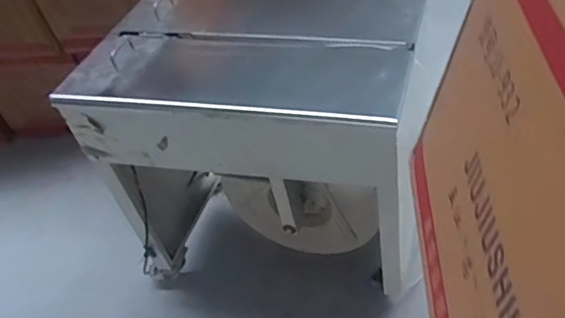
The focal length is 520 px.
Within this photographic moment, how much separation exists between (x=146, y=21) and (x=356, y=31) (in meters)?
0.55

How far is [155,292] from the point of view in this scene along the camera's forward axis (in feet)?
6.17

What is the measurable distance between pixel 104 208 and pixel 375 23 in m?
1.31

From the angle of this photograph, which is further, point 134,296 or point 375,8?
point 134,296

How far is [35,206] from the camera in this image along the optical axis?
2255mm

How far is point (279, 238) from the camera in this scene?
1.71 meters

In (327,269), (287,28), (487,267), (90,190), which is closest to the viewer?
(487,267)

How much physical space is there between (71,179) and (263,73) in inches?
50.56

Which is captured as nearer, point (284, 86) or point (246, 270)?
point (284, 86)

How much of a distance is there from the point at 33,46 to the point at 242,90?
1389 mm

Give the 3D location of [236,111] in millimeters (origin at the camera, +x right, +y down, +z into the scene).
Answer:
(-89, -95, 1150)

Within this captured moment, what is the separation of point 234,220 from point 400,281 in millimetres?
646

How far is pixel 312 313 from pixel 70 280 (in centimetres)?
90.2

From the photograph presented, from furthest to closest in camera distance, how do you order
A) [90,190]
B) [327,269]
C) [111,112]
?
[90,190], [327,269], [111,112]

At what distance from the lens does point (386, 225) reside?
1254 mm

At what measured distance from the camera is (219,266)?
1.80m

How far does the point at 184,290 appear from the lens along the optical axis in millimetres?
1824

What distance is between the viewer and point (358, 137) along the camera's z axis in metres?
1.07

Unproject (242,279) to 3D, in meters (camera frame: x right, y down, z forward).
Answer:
(-0.129, 0.410, 1.770)

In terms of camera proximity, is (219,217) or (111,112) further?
(219,217)

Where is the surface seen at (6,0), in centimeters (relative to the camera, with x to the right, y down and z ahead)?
(-98.6, -56.1, 219.4)

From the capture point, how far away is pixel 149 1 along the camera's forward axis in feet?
5.11

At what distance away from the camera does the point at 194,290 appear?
1801 mm
